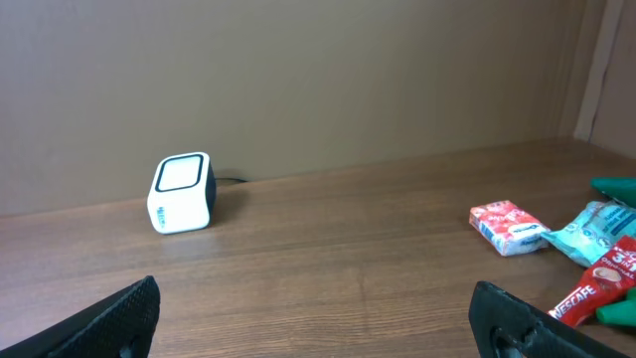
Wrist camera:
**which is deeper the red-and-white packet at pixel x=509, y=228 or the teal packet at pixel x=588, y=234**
The red-and-white packet.

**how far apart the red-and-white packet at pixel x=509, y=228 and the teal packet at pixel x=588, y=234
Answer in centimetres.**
Around 7.0 centimetres.

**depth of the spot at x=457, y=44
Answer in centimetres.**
It's 55.6 centimetres away.

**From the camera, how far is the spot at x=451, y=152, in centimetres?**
It's 63.6 centimetres away.

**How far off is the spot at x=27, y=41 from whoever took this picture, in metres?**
Maybe 0.521 metres.

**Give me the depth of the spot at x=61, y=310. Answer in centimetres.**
It's roughly 37.6 centimetres from the lens.

